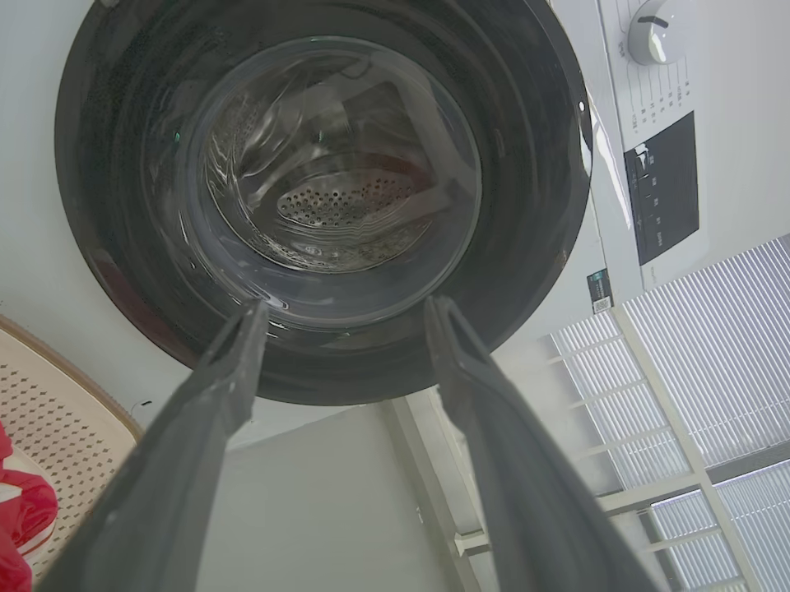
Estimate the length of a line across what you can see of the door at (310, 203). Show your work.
Physical span ≈ 49.5 cm
Edge pixels: (63, 203), (585, 203)
Span in the image = 585 - 63 = 522 px
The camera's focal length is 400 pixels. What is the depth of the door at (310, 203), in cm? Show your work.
Depth = focal length × physical span / span in the image = 400 × 49.5 / 522 = 37.9 cm
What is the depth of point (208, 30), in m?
0.33
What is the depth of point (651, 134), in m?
0.41
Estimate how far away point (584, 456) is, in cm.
170.4
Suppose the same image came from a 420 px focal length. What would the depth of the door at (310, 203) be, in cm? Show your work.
Depth = focal length × physical span / span in the image = 420 × 49.5 / 522 = 39.8 cm
